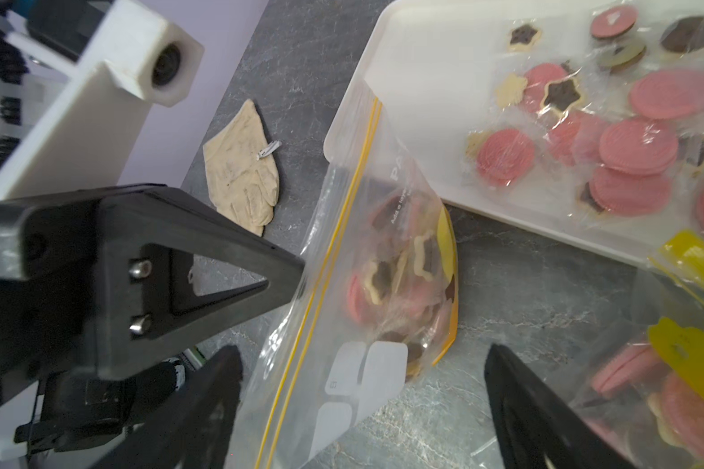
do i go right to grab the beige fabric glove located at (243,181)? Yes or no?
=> no
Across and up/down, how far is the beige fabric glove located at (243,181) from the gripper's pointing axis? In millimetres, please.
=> left: 184 millimetres, down: 104 millimetres
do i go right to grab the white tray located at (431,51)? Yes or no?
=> yes
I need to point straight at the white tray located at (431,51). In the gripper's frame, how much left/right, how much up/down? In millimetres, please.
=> right: 84 millimetres, up: 67 millimetres
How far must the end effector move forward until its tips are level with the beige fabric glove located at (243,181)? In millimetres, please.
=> 361 millimetres
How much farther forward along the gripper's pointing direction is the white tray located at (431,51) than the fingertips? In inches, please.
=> 13.3 inches
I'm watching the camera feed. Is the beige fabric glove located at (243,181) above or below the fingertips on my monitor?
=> above
